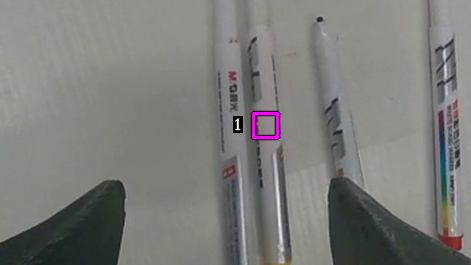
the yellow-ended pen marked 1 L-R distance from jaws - 1.3 centimetres right
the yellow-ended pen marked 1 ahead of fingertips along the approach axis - 4.8 centimetres
